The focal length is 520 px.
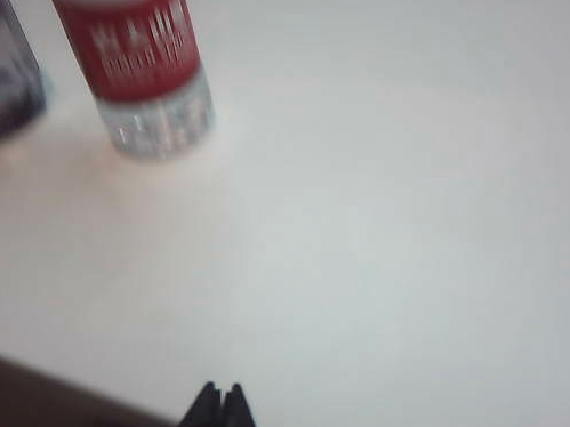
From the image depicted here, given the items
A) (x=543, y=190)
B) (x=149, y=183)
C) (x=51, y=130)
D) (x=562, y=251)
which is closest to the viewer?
(x=562, y=251)

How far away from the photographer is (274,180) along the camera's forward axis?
0.269 meters

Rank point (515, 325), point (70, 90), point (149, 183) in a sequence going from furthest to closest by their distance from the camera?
point (70, 90), point (149, 183), point (515, 325)

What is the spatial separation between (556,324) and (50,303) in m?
0.209

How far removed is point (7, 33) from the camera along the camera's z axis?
293 millimetres

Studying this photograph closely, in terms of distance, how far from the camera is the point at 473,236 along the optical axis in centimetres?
23.3

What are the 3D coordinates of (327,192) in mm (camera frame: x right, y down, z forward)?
(21, -11, 260)

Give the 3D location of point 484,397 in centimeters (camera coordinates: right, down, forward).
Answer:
(7.0, 6.5, 18.6)

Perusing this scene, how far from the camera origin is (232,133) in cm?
29.9

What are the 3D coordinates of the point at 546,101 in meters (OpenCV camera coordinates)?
(0.145, -0.062, 0.291)

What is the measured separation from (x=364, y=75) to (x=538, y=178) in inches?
4.83

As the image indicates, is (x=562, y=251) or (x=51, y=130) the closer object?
(x=562, y=251)

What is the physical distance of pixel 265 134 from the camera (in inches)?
11.63

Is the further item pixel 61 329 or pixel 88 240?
pixel 88 240

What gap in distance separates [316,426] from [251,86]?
216 millimetres

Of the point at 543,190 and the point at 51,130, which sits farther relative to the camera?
the point at 51,130

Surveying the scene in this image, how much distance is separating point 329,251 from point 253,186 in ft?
0.192

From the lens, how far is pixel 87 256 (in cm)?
24.7

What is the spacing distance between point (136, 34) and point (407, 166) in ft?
0.477

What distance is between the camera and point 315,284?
0.224 m

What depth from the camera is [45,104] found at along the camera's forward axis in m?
0.335

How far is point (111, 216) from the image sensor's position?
0.863ft

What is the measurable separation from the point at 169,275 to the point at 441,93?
18.8cm
